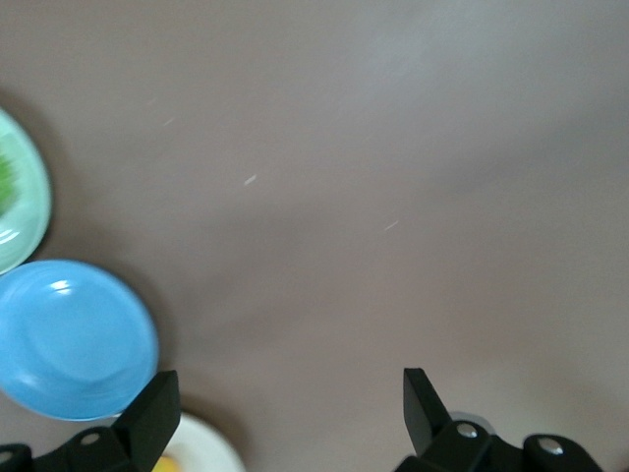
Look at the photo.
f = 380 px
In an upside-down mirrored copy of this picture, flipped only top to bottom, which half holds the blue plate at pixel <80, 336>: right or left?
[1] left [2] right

1

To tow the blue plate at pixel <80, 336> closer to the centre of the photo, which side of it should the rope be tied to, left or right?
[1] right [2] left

1

